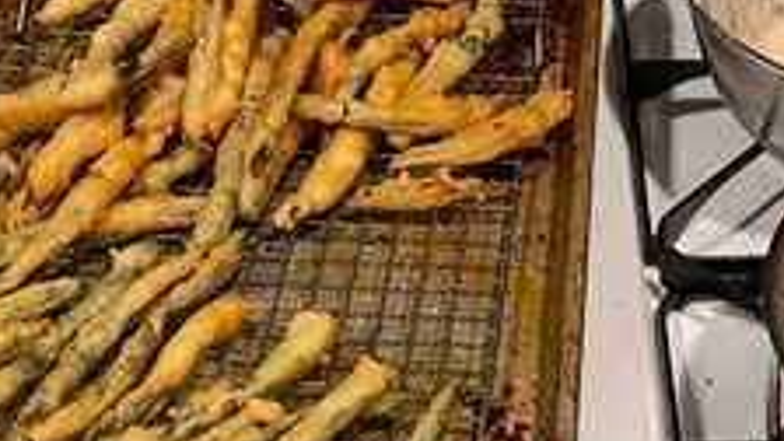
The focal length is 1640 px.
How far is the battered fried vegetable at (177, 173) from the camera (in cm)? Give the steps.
Edge pixels: (130, 191), (211, 151)
Actual size ≈ 4.2 cm
Apparent size = √((211 - 130)² + (191 - 151)²) = 90 px
Depth = focal length · actual size / apparent size = 1640 · 4.2 / 90 = 76.5 cm
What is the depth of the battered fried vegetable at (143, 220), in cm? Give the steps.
Edge pixels: (95, 225), (203, 206)
Actual size ≈ 4.9 cm
Apparent size = √((203 - 95)² + (225 - 206)²) = 110 px
Depth = focal length · actual size / apparent size = 1640 · 4.9 / 110 = 73.1 cm
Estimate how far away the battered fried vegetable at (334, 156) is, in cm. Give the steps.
Edge pixels: (405, 60), (291, 230)
Actual size ≈ 9.4 cm
Apparent size = √((405 - 291)² + (230 - 60)²) = 205 px
Depth = focal length · actual size / apparent size = 1640 · 9.4 / 205 = 75.2 cm
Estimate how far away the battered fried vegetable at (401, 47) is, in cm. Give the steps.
Edge pixels: (344, 77), (469, 8)
Actual size ≈ 7.1 cm
Apparent size = √((469 - 344)² + (77 - 8)²) = 143 px
Depth = focal length · actual size / apparent size = 1640 · 7.1 / 143 = 81.4 cm
